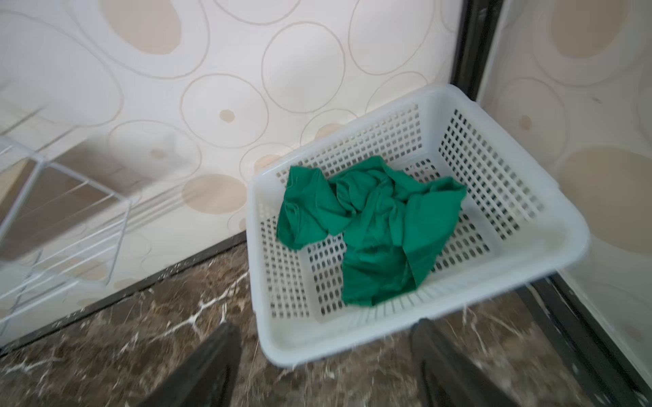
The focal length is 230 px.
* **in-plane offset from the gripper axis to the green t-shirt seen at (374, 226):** 71 millimetres to the right, 92 millimetres down
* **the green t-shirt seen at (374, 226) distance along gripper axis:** 224 millimetres
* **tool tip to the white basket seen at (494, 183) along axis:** 213 millimetres
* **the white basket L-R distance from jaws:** 217 millimetres to the right
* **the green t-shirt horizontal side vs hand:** right
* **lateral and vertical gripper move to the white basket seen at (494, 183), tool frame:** 217 millimetres to the right, 24 millimetres down
